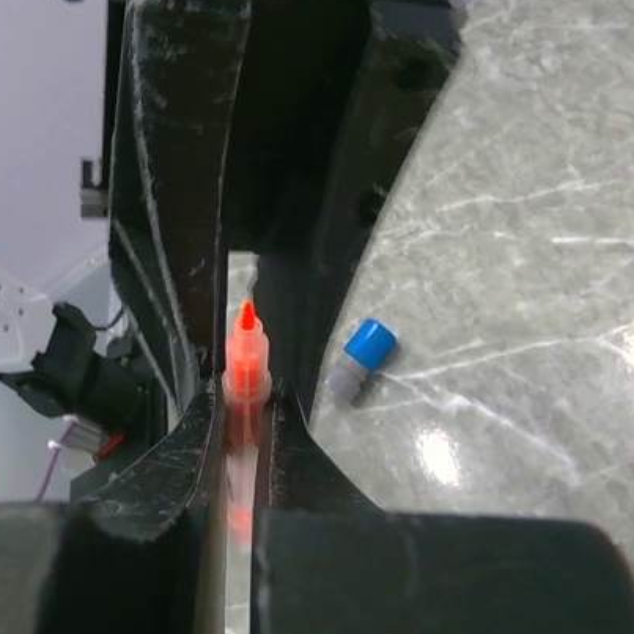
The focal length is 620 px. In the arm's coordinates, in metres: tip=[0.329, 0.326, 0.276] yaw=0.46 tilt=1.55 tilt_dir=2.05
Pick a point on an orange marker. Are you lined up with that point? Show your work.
Orange marker: at (247, 348)
Spot straight below the gripper: (566, 606)
Error right in the image: about 0.016 m, ignoring height (the point only appears left of the landing spot because of the viewpoint)
Error up in the image: about -0.006 m, ignoring height (the point only appears above the landing spot because of the viewpoint)
Image right, in the arm's axes = (cos(yaw), sin(yaw)) = (cos(0.46), sin(0.46)) = (0.896, 0.444)
Image up, in the arm's axes = (-sin(yaw), cos(yaw)) = (-0.444, 0.896)
Move = error right * image right + error up * image up = 0.016 * (0.896, 0.444) + (-0.006) * (-0.444, 0.896) = (0.017, 0.002) m
New position = tip + move = (0.329, 0.326) + (0.017, 0.002) = (0.346, 0.328) m
Length of the move = sqrt(0.017^2 + 0.002^2) = 0.017 m
Lined up (within 0.02 m)? 0.017 < 0.02, so yes
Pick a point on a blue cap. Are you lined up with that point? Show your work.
Blue cap: at (373, 342)
Spot straight below the gripper: (566, 606)
Error right in the image: about -0.079 m
Error up in the image: about 0.183 m
Image right, in the arm's axes = (cos(yaw), sin(yaw)) = (cos(0.46), sin(0.46)) = (0.896, 0.444)
Image up, in the arm's axes = (-sin(yaw), cos(yaw)) = (-0.444, 0.896)
Move = error right * image right + error up * image up = -0.079 * (0.896, 0.444) + 0.183 * (-0.444, 0.896) = (-0.152, 0.129) m
New position = tip + move = (0.329, 0.326) + (-0.152, 0.129) = (0.177, 0.455) m
Length of the move = sqrt((-0.152)^2 + 0.129^2) = 0.199 m
Lined up (within 0.02 m)? 0.199 >= 0.02, so no
